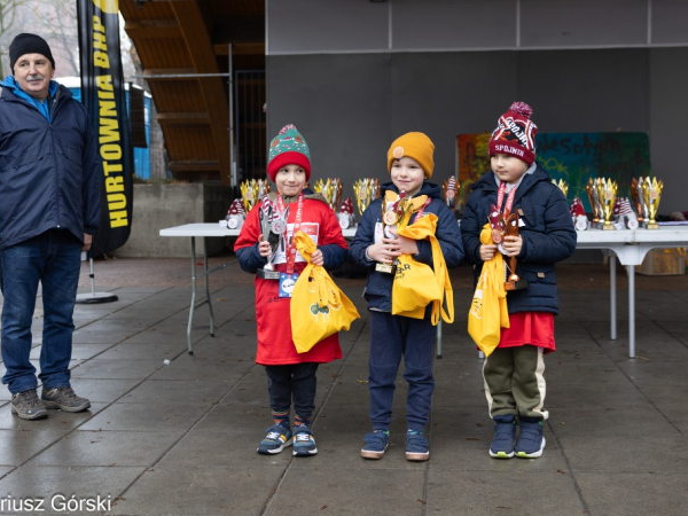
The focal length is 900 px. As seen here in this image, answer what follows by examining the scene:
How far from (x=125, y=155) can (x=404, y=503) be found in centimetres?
606

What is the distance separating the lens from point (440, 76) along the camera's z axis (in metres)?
13.1

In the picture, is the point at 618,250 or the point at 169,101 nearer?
the point at 618,250

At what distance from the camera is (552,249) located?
4.29 m

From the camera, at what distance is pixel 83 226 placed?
543 centimetres

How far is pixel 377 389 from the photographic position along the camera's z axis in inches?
175

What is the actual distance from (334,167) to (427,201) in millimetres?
9037

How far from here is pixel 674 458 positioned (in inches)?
170

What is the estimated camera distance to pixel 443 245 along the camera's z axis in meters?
4.36

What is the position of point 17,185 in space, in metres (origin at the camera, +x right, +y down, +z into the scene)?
(-1.86, -0.42, 5.12)

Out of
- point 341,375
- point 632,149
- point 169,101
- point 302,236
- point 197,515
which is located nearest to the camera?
point 197,515

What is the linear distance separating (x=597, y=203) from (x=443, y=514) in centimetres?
376

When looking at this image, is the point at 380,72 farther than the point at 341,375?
Yes

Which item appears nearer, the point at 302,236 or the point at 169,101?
the point at 302,236

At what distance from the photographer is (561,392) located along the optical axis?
5.70 meters

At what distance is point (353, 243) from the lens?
14.9ft

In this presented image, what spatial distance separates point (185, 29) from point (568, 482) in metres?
13.5

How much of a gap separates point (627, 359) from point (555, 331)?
1.24 metres

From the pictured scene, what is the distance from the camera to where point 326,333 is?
4.30 metres

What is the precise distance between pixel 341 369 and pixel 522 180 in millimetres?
2518

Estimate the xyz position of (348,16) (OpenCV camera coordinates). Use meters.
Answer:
(0.06, -3.50, 13.02)

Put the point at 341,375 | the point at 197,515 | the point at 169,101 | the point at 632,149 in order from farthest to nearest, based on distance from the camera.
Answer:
the point at 169,101 → the point at 632,149 → the point at 341,375 → the point at 197,515

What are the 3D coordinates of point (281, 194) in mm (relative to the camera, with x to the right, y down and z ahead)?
(-317, -323, 4557)
